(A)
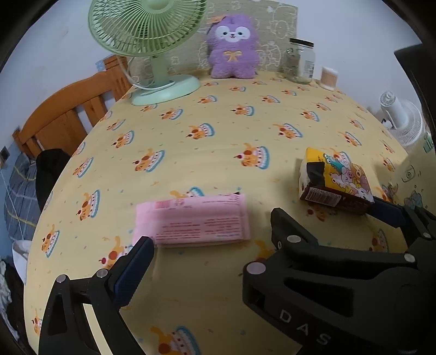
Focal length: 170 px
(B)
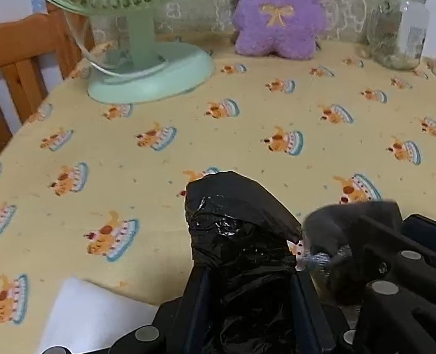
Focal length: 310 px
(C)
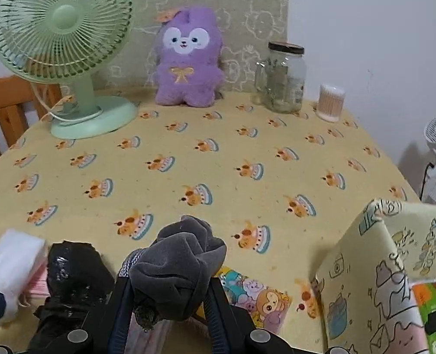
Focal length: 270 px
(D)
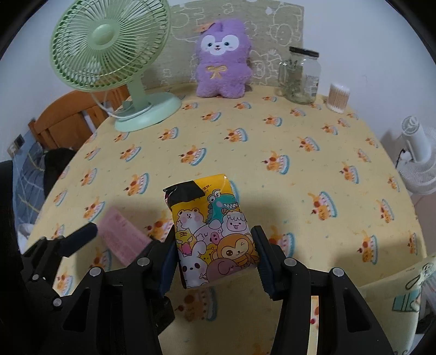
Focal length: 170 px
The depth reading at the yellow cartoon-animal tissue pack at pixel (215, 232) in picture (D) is 3.8 inches.
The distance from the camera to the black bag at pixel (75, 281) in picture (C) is 6.0 inches.
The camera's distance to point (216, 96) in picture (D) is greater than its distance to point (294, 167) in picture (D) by 6.6 inches.
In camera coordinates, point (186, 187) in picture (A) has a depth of 5.9 inches.
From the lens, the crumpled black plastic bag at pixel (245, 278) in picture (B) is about 4.4 inches away.
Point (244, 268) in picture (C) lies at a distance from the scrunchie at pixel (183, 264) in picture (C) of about 5.2 inches.
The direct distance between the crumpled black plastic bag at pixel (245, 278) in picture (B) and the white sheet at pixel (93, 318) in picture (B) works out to 2.8 inches.
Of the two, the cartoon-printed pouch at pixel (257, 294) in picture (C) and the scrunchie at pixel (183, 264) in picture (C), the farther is the cartoon-printed pouch.
